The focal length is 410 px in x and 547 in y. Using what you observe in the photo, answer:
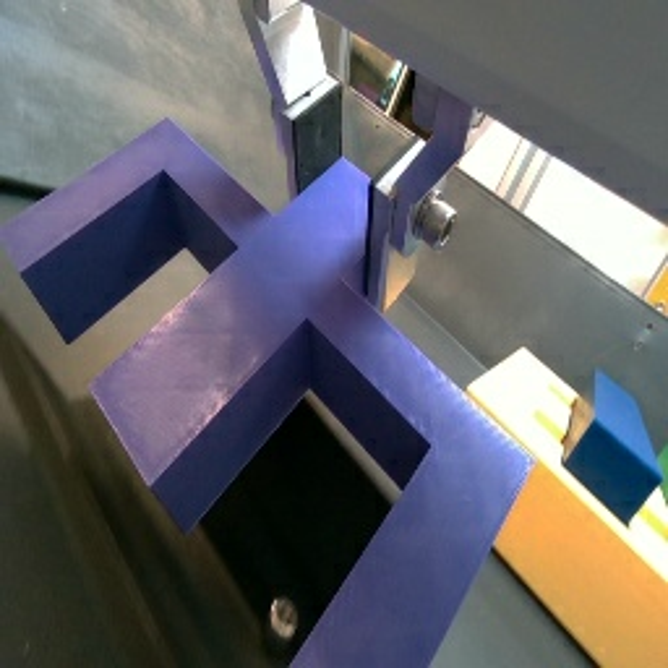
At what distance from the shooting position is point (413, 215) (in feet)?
0.373

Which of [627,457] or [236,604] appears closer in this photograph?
[236,604]

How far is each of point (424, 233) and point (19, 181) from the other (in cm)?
24.7

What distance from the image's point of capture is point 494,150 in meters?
0.578

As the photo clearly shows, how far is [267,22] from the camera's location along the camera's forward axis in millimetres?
116

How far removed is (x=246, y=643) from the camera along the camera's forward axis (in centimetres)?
12.5

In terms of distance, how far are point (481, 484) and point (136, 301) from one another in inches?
8.08

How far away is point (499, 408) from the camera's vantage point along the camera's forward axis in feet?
0.811

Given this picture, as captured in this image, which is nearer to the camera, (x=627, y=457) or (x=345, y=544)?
(x=345, y=544)

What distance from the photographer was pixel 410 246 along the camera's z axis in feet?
0.400

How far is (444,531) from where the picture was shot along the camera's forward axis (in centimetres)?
8.7

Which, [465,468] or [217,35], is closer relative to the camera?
[465,468]

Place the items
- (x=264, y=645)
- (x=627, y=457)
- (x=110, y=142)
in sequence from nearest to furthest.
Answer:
(x=264, y=645) → (x=627, y=457) → (x=110, y=142)

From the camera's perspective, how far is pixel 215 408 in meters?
0.101

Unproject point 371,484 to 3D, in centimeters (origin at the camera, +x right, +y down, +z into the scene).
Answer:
(1.6, 3.9, 14.1)

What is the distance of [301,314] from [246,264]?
21 mm

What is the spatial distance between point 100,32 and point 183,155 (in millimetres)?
221

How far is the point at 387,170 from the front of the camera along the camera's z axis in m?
0.112

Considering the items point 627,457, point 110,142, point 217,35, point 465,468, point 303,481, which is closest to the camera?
point 465,468

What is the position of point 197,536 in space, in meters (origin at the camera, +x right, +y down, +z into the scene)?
(-0.046, 0.054, 0.143)

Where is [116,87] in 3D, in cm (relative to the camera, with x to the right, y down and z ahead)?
(-15.6, -13.7, 29.9)

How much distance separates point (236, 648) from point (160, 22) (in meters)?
0.368

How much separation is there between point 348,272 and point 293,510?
0.259 feet
